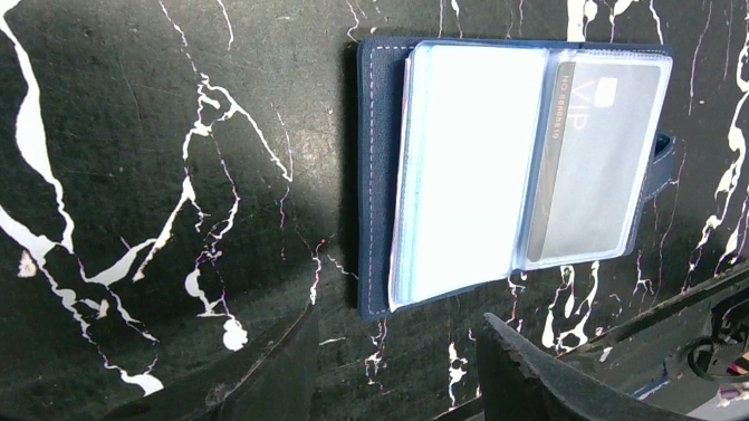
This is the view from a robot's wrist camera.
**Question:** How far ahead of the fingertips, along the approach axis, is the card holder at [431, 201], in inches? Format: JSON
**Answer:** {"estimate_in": 1.9}

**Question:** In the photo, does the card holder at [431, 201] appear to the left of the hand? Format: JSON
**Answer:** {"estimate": false}

